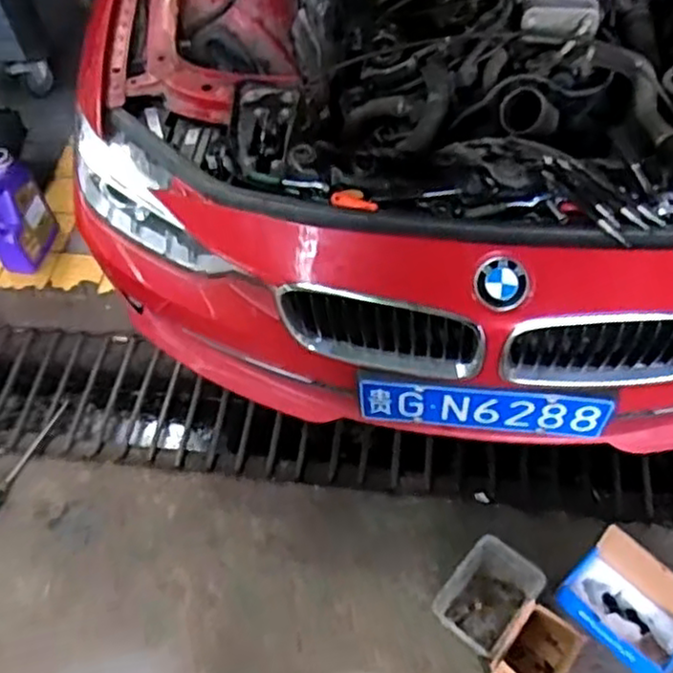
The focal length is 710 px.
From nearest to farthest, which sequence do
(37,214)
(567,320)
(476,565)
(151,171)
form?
1. (567,320)
2. (151,171)
3. (476,565)
4. (37,214)

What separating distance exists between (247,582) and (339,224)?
0.822 m

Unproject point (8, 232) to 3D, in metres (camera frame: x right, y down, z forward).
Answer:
(-0.851, -0.269, 1.831)

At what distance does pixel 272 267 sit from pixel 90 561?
841mm

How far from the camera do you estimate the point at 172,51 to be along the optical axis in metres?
1.332

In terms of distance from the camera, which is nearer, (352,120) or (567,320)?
(567,320)

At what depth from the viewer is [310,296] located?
1.147 meters

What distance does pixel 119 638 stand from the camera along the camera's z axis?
4.776 ft

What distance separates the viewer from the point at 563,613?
136.7cm

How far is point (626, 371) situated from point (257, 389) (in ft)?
2.448

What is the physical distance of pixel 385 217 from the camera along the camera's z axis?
3.627 ft

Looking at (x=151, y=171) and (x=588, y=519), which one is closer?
(x=151, y=171)

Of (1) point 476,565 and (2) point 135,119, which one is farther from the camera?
(1) point 476,565

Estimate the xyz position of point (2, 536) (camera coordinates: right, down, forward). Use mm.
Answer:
(-765, 459, 1618)

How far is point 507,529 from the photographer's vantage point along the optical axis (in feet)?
5.143

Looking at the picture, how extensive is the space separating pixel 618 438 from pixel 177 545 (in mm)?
949

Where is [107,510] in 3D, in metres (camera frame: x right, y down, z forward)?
(-0.522, 0.395, 1.609)

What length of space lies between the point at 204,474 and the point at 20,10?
1.440 meters

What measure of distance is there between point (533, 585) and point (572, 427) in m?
0.362

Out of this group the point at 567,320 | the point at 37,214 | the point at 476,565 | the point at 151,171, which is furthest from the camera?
the point at 37,214

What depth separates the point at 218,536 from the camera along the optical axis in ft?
5.096

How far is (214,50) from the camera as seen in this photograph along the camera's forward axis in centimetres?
140.7

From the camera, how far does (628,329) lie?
107.8 cm
